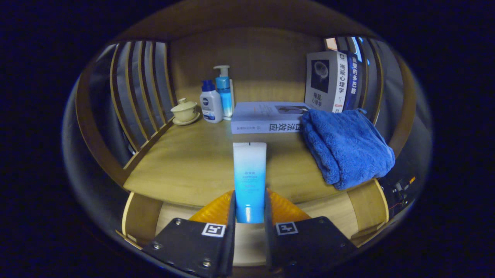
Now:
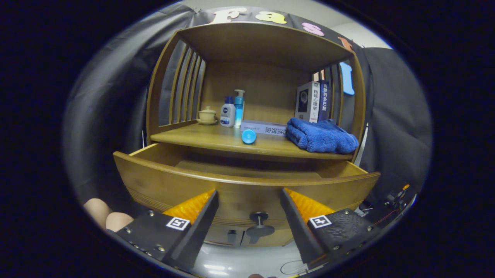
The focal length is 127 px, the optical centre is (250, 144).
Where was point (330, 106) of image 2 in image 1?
[362, 88]
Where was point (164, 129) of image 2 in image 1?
[132, 166]
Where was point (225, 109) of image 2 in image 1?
[204, 99]
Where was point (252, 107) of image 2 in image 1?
[244, 85]
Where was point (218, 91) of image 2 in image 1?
[192, 71]
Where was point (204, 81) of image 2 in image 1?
[169, 64]
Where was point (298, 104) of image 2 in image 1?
[311, 76]
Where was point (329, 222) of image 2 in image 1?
on the gripper
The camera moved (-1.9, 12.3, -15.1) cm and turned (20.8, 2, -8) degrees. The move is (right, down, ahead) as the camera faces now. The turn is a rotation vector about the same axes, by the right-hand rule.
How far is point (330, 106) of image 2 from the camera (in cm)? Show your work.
In image 1: (362, 88)
Lens distortion: too large to triangulate
Depth ≈ 37.8 cm
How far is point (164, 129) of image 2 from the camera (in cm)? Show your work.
In image 1: (132, 166)
Lens distortion: too large to triangulate
Depth ≈ 30.1 cm
